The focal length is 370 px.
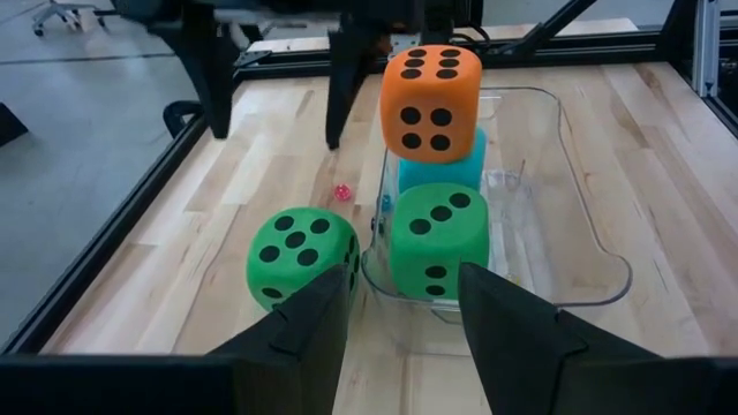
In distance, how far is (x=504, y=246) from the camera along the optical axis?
14.78 inches

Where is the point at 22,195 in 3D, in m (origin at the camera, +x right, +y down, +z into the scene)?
(-2.042, -0.091, 2.157)

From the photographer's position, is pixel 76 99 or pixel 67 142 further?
pixel 76 99

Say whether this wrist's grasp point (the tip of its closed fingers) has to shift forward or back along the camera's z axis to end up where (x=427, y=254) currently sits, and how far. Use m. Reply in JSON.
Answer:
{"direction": "forward", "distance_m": 0.174}

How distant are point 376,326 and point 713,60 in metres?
0.594

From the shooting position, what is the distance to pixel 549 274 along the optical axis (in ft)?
1.137

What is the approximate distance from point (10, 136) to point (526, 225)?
355.5 cm

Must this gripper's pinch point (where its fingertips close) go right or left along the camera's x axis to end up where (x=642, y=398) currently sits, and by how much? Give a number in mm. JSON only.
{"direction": "right", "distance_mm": 22}

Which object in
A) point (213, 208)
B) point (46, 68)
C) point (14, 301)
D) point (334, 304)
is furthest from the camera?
point (46, 68)

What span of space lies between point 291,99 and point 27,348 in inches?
18.40

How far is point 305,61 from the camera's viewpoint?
0.706 m

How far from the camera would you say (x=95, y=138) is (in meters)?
2.516

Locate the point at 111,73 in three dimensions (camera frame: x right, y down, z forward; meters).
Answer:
(-2.300, -1.214, 3.254)

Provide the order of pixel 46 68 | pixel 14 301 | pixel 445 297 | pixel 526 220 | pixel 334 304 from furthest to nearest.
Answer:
pixel 46 68, pixel 14 301, pixel 526 220, pixel 445 297, pixel 334 304

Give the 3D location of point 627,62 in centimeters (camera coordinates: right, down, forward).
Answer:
(40.8, -23.7, 59.0)

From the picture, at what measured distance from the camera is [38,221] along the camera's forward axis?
6.480 feet

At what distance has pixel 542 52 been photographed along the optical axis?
24.00 inches

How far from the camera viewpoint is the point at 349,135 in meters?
0.541

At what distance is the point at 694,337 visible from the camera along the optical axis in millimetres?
293

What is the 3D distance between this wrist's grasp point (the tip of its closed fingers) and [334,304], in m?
0.034

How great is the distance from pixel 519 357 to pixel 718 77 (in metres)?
0.672

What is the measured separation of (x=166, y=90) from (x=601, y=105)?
316.8cm

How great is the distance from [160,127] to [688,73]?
2761 mm

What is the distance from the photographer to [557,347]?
61 millimetres

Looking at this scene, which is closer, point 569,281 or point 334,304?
point 334,304

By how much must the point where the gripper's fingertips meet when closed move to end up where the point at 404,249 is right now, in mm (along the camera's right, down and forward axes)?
(15, 11, 181)
